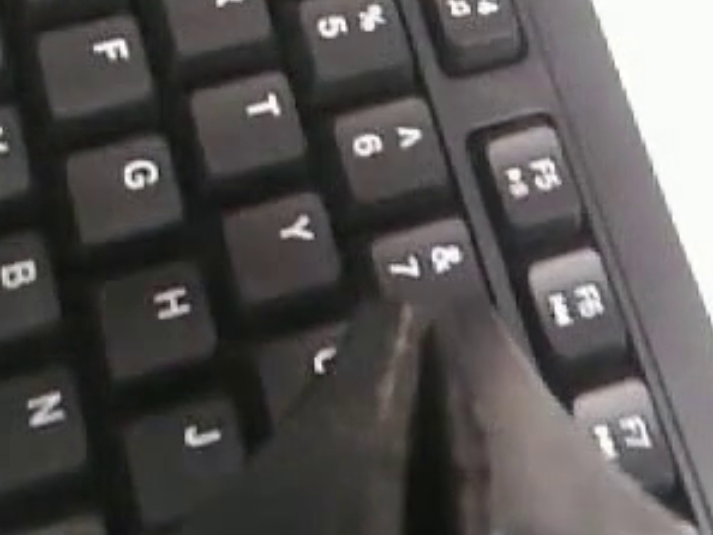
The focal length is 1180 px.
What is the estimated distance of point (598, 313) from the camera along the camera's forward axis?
6.57 inches

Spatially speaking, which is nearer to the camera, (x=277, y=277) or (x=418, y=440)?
(x=418, y=440)

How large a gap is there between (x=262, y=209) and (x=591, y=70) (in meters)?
0.054

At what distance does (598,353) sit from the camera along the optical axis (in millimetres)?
167

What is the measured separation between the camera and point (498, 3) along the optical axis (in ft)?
0.576

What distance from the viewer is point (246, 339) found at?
166mm

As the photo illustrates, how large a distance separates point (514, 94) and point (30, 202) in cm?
7.2

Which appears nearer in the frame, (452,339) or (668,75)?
(452,339)

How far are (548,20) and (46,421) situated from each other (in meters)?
0.092

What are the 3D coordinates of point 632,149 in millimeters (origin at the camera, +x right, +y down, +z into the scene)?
(41, -17, 175)

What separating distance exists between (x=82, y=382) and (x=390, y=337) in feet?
0.230

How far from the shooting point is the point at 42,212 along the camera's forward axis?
0.551 ft

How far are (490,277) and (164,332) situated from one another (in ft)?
0.151

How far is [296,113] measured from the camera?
171mm

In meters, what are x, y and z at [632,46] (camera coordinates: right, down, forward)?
(0.048, -0.038, 0.200)

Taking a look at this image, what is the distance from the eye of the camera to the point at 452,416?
0.305 ft

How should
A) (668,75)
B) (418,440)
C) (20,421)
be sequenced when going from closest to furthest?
1. (418,440)
2. (20,421)
3. (668,75)

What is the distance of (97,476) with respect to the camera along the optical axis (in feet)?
0.529

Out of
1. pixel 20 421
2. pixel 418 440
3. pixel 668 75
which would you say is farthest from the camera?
pixel 668 75

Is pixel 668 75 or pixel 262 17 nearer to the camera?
pixel 262 17

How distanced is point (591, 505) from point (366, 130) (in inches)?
3.92

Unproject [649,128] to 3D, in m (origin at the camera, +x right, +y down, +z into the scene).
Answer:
(0.050, -0.023, 0.198)

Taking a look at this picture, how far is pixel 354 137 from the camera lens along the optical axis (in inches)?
6.72
